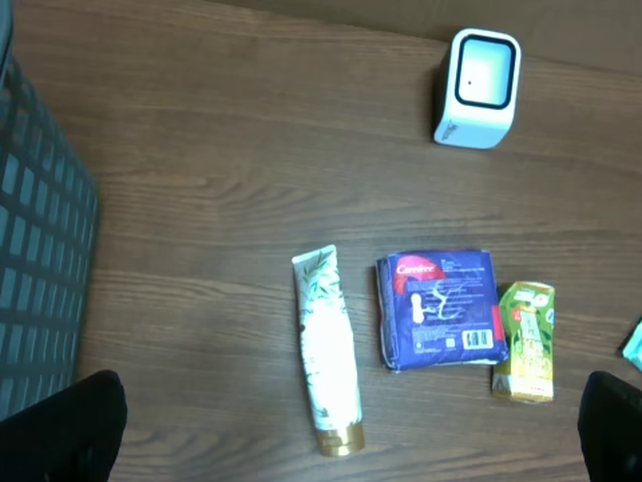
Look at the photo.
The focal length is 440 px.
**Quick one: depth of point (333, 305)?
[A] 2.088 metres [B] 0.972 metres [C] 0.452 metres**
[C]

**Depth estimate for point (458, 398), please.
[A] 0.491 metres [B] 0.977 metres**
[A]

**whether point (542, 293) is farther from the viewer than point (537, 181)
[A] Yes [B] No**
[B]

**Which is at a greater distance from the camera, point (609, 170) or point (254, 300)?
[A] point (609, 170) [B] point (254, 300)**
[A]

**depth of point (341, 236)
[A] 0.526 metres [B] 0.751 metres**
[A]

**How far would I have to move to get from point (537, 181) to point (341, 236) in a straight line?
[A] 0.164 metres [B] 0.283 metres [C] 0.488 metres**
[B]

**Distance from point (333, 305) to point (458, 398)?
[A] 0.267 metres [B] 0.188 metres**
[B]

